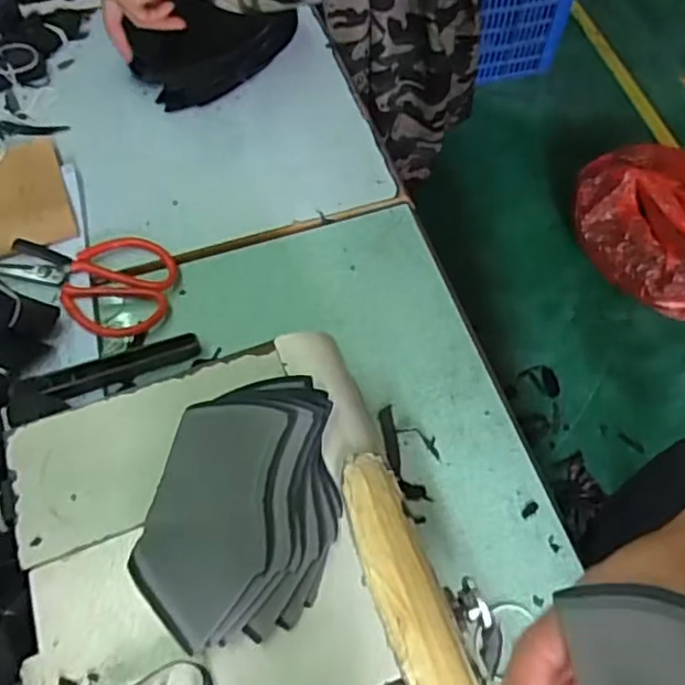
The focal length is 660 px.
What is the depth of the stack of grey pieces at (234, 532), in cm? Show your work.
Opposite edges: (297, 375), (192, 655)
Real size ≈ 18.0 cm
Size in the image = √((297 - 192)² + (655 - 375)²) = 299 px
Depth = focal length · real size / size in the image = 660 · 18.0 / 299 = 39.7 cm
